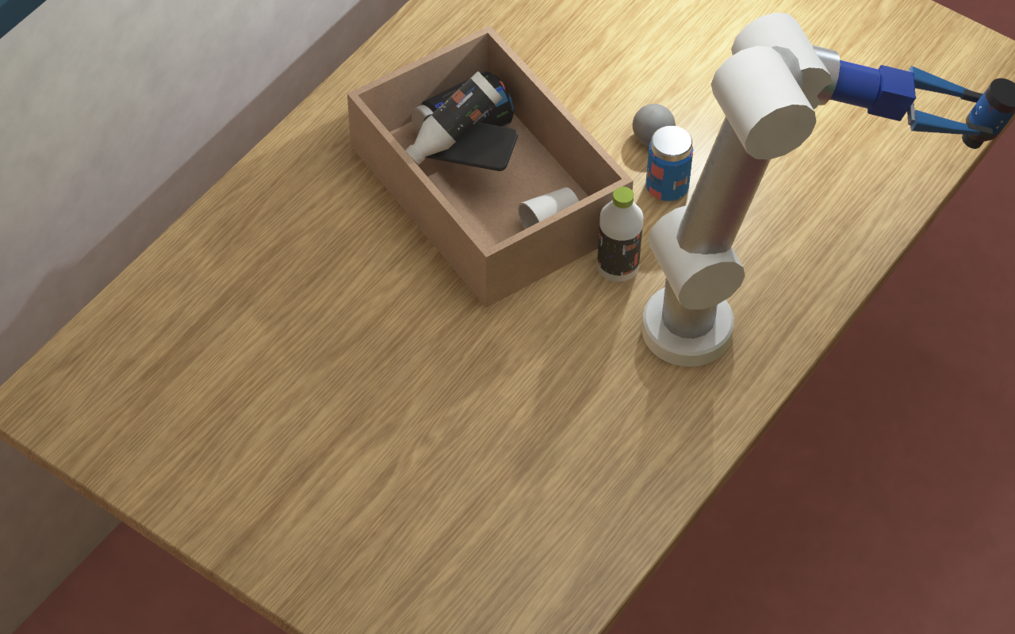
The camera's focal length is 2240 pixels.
the bottle located at (992, 111) observed depth:
10 feet
the jar located at (669, 163) camera depth:
11 feet
